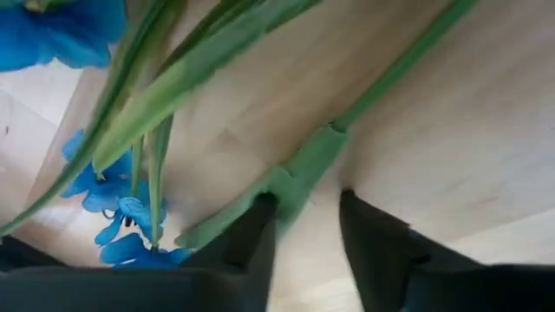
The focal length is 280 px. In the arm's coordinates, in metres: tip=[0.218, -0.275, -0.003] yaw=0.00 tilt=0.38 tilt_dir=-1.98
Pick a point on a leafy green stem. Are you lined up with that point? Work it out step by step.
Leafy green stem: at (298, 169)
Spot straight below the gripper: (305, 207)
Error right in the picture ≈ -0.003 m
Error up in the picture ≈ 0.020 m
Picture right, in the arm's axes = (cos(yaw), sin(yaw)) = (cos(0.00), sin(0.00)) = (1.000, 0.000)
Picture up, in the arm's axes = (-sin(yaw), cos(yaw)) = (0.000, 1.000)
Move = error right * picture right + error up * picture up = -0.003 * (1.000, 0.000) + 0.020 * (0.000, 1.000) = (-0.003, 0.020) m
Target = tip + move = (0.218, -0.275) + (-0.003, 0.020) = (0.215, -0.255) m
Distance to move = sqrt((-0.003)^2 + 0.020^2) = 0.02022 m
Lined up (within 0.02 m)? 0.02022 >= 0.02, so no
